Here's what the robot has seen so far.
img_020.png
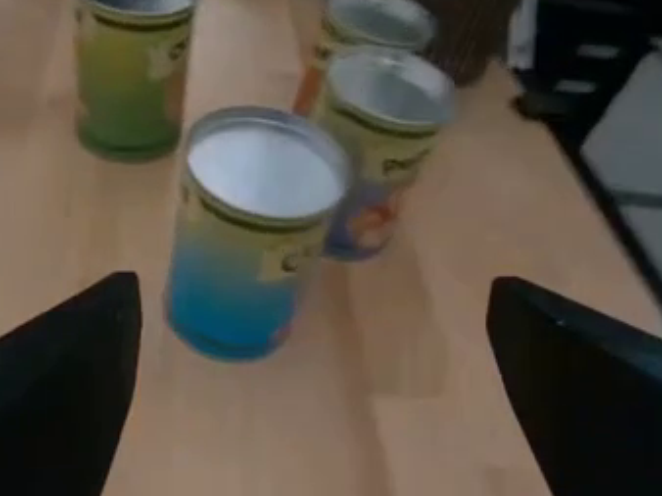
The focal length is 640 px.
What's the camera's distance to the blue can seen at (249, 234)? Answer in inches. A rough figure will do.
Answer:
roughly 9 in
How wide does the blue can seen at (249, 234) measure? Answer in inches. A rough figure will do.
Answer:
roughly 2 in
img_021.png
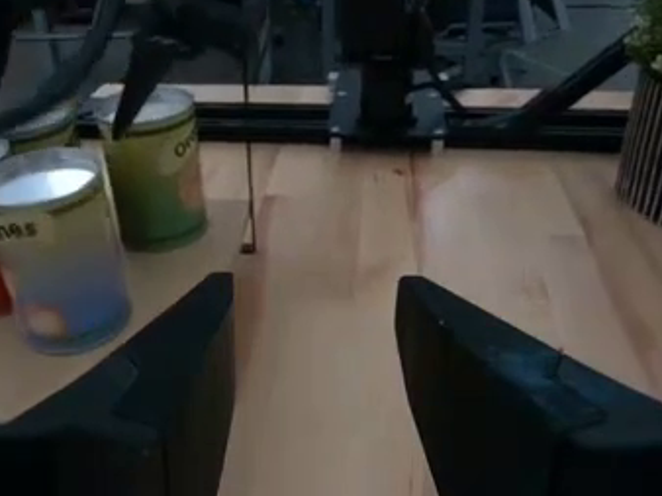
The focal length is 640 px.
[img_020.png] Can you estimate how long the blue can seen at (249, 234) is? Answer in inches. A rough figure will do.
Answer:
roughly 5 in
